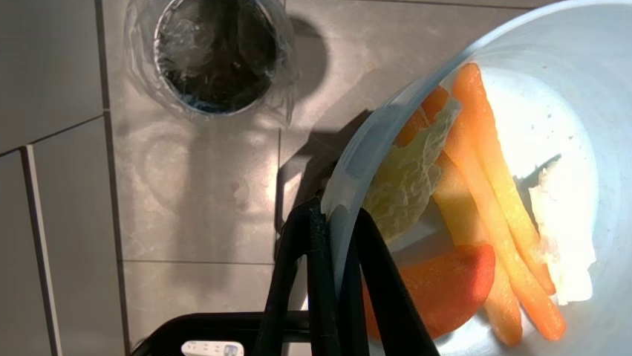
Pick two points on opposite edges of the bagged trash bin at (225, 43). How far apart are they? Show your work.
True span ~ 25.9 cm
Edges: (124, 39), (293, 46)
Apparent span = sqrt((293 - 124)**2 + (46 - 39)**2) = 169 px
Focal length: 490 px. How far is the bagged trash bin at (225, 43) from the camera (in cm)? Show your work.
Distance = focal length * true span / apparent span = 490 * 25.9 / 169 = 75.1 cm
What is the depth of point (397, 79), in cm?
103.1
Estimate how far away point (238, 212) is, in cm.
113.1
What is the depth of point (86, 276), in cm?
88.6
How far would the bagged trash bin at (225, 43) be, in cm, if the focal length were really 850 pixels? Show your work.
Distance = focal length * true span / apparent span = 850 * 25.9 / 169 = 130.3 cm
